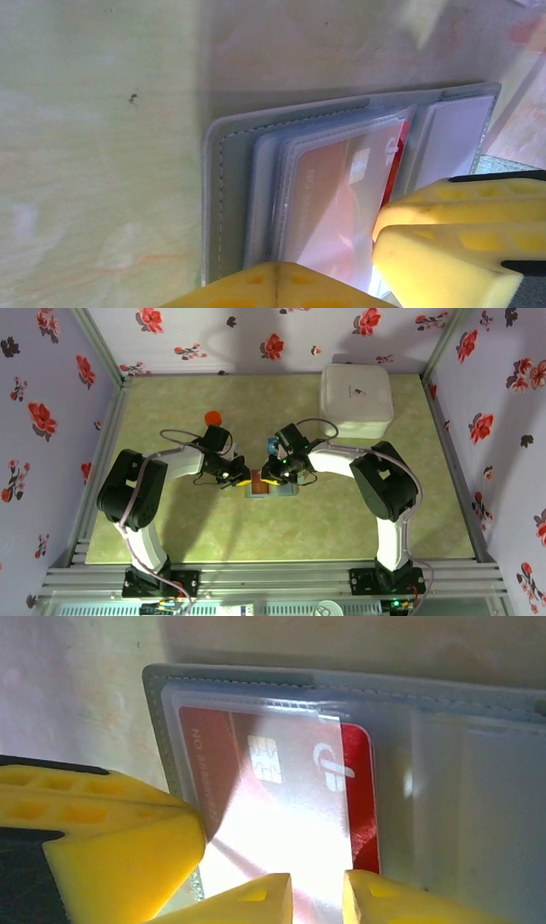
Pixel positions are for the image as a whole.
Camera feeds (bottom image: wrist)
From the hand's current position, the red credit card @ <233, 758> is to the left.
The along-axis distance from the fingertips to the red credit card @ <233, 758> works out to 2.2 cm.
